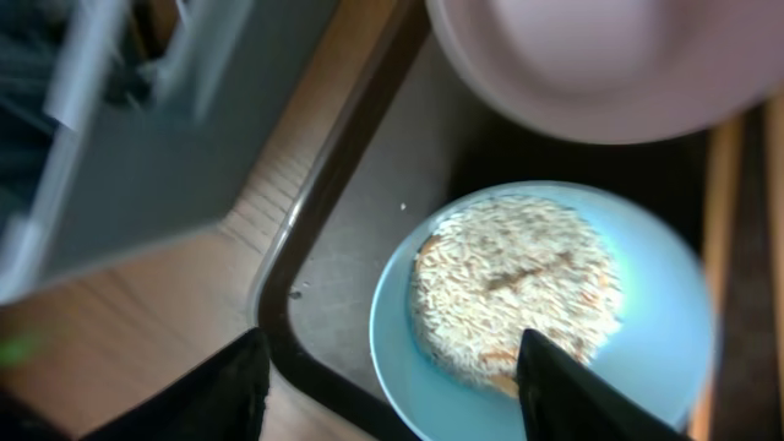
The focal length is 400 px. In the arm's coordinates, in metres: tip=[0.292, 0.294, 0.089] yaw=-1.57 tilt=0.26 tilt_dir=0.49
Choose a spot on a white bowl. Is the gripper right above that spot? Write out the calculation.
White bowl: at (588, 61)
Going straight down, the gripper lands at: (413, 259)
Gap right in the picture ≈ 0.070 m
Gap up in the picture ≈ 0.085 m
Picture right, in the arm's axes = (cos(yaw), sin(yaw)) = (cos(-1.57), sin(-1.57)) = (0.001, -1.000)
Picture up, in the arm's axes = (-sin(yaw), cos(yaw)) = (1.000, 0.001)
Move = gap right · picture right + gap up · picture up = 0.070 · (0.001, -1.000) + 0.085 · (1.000, 0.001) = (0.085, -0.070) m
Goal = tip + move = (0.292, 0.294) + (0.085, -0.070) = (0.377, 0.224) m
Distance to move = √(0.085² + (-0.070)²) = 0.110 m
Lined up (within 0.02 m)? 0.110 ≥ 0.02, so no
